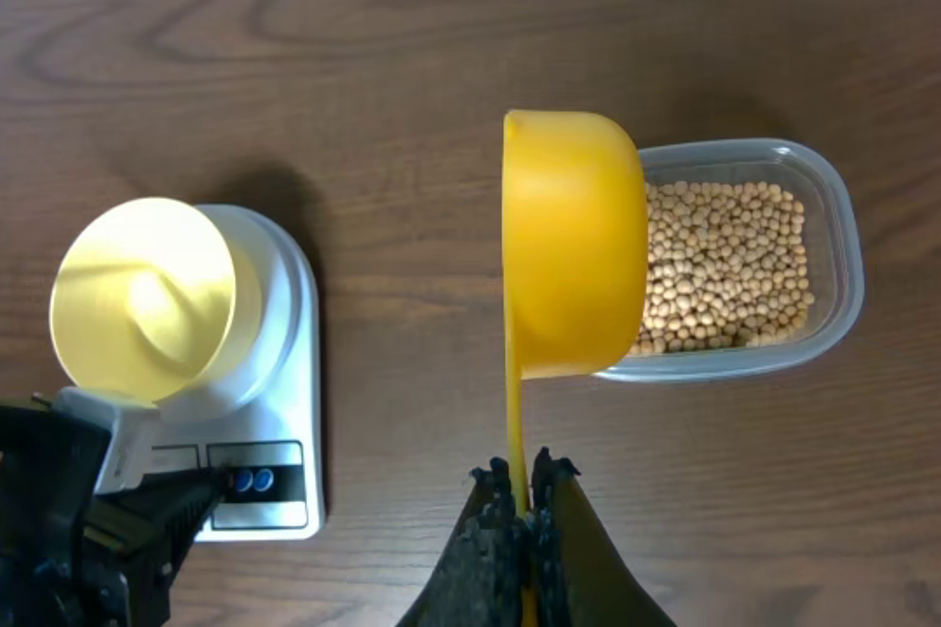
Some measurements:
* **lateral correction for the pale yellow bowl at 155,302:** left
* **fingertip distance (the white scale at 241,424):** 32 cm
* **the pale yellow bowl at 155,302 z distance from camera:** 36 cm
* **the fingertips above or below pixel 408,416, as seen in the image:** below
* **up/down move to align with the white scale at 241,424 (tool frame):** down by 14 cm
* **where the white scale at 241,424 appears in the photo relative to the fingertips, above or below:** above
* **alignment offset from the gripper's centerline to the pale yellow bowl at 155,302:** left by 23 cm, down by 7 cm
